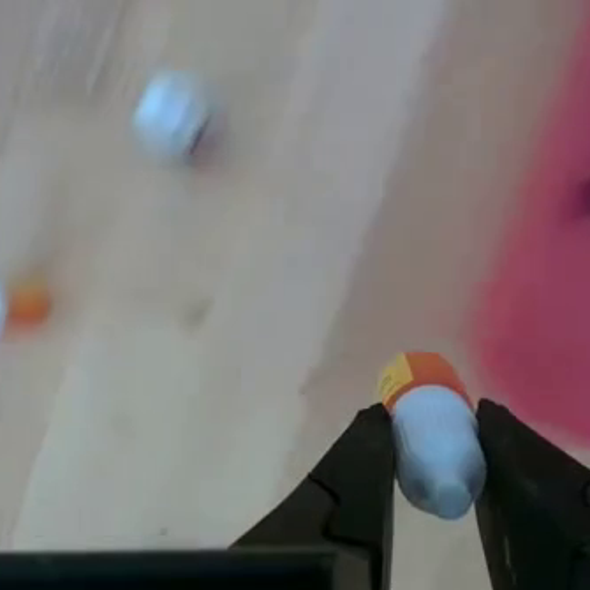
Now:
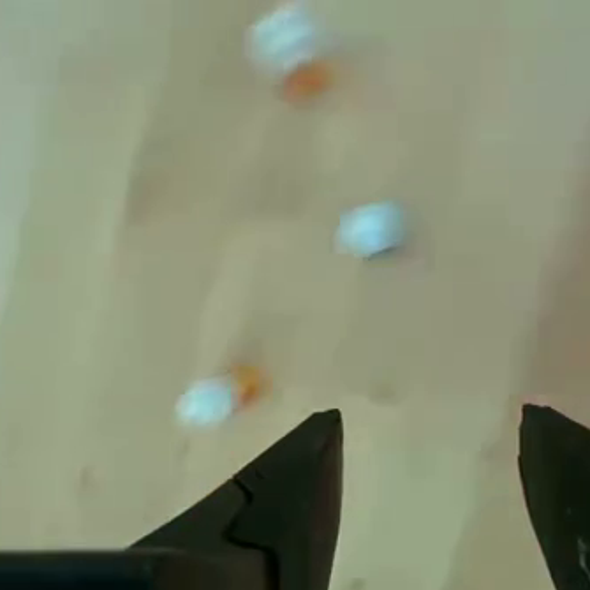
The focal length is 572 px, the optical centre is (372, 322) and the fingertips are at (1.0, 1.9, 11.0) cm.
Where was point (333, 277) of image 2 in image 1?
[137, 174]
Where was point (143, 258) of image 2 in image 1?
out of view
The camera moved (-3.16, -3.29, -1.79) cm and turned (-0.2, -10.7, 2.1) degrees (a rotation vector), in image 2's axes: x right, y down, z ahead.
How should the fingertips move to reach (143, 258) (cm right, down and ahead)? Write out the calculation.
Same point in image 1: out of view, so can't triangulate
Depth: about 25.8 cm
Right of the camera = (x - centre x) * depth / focal length = (143 - 372) * 25.8 / 572 = -10.3 cm
Down from the camera = (y - centre y) * depth / focal length = (258 - 322) * 25.8 / 572 = -2.9 cm
Offset = (right, down, depth) - fingertips = (-10.3, -2.9, 25.8) - (1.0, 1.9, 11.0) = (-11.3, -4.8, 14.8) cm
Is that point where the fingertips would close? no
